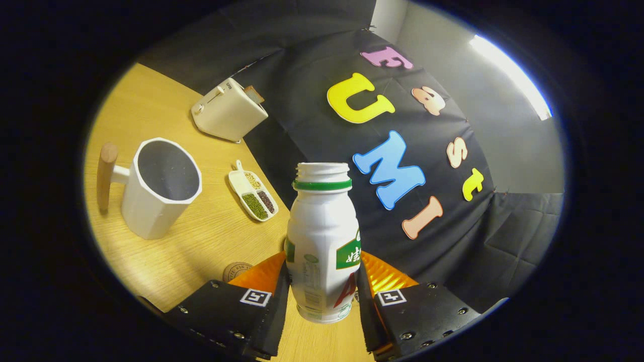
[request] Can you measure the small white bottle @ (322, 236) to the round cork coaster @ (237, 270)?
[reply] 23.1 cm
[request] Can you measure the wooden table @ (201, 241) to pixel (383, 130)?
[reply] 88.0 cm
[request] Can you measure the small white divided dish @ (252, 190) to pixel (433, 138)?
[reply] 95.6 cm
[request] Can you measure pixel (400, 99) to the cream toaster @ (229, 109)?
[reply] 88.2 cm
[request] Can you measure pixel (283, 185) to pixel (441, 207)?
[reply] 90.6 cm
[request] Can you measure pixel (330, 148) to pixel (460, 183)?
[reply] 85.3 cm
